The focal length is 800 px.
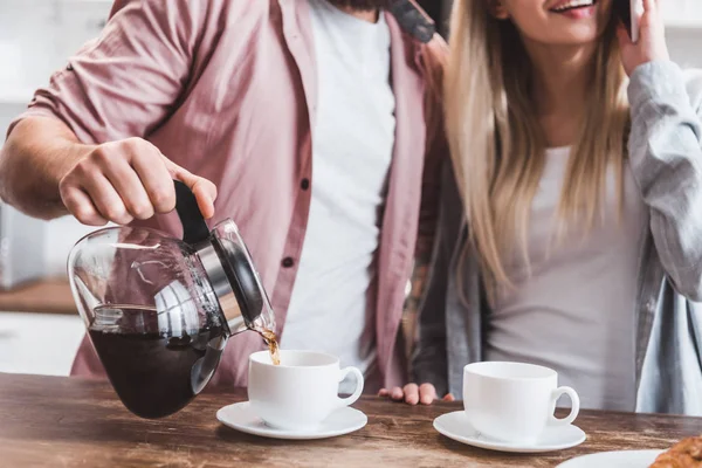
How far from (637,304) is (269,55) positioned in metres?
0.82

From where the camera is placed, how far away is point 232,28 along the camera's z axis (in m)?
1.45

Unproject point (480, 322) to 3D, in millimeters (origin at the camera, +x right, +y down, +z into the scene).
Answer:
(265, 181, 1648)

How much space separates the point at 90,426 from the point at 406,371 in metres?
0.88

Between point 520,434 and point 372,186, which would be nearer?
point 520,434

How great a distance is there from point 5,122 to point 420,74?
7.45 ft

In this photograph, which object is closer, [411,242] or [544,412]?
[544,412]

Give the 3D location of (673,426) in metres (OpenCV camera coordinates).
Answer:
(0.42, 0.25, 1.06)

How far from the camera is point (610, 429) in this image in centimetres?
102

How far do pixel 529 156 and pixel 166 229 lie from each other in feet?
2.42

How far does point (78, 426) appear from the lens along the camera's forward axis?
3.12ft

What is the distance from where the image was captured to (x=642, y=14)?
150 cm

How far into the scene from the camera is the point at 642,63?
147 centimetres

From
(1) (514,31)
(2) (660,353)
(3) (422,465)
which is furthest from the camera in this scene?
(1) (514,31)

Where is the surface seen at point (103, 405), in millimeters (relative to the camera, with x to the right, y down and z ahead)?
(-325, 225, 1055)

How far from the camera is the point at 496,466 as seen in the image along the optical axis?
0.87 m

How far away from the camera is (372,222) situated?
162cm

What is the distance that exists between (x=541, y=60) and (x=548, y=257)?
425mm

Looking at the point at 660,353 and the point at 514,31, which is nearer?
the point at 660,353

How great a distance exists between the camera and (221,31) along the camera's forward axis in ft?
4.80

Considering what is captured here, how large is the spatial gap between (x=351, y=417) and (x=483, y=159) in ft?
2.59

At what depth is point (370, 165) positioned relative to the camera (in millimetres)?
1603

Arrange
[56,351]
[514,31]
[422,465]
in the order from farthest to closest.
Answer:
[56,351]
[514,31]
[422,465]
